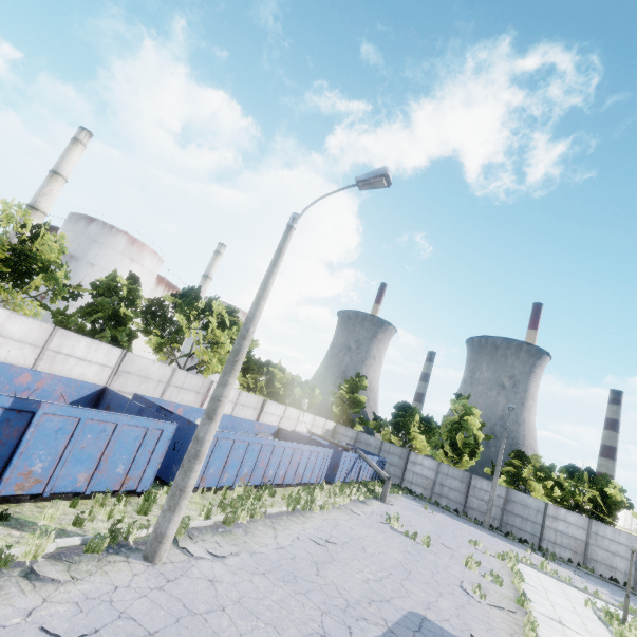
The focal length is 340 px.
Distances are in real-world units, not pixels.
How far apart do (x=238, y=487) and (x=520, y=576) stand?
14.0m

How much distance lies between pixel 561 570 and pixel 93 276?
53344mm

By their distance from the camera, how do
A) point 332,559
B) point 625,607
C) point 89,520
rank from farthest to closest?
point 625,607 → point 332,559 → point 89,520

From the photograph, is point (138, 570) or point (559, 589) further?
point (559, 589)

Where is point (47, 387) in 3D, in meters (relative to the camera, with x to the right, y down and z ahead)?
(-9.07, 2.32, 11.06)

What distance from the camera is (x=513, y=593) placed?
1407 centimetres

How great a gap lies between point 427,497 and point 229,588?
29784 mm

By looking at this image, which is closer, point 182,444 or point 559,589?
point 182,444

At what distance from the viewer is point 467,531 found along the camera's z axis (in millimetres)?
23723

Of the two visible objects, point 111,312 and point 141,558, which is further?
point 111,312

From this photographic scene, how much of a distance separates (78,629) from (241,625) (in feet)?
9.10

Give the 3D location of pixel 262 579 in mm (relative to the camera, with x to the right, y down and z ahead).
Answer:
(-1367, 6337, 8022)

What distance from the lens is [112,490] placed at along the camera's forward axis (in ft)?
29.9

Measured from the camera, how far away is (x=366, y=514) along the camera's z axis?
58.6 ft

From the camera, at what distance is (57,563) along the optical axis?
5988mm

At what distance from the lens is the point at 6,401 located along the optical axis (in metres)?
6.79

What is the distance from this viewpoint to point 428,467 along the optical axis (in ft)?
108

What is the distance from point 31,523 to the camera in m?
6.87

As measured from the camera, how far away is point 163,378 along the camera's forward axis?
17826mm

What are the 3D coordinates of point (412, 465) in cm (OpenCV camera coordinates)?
(931, 1470, 3351)

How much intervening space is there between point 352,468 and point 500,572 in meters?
10.5

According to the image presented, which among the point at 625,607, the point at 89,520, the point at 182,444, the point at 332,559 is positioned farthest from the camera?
the point at 625,607

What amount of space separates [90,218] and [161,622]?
49.4 meters
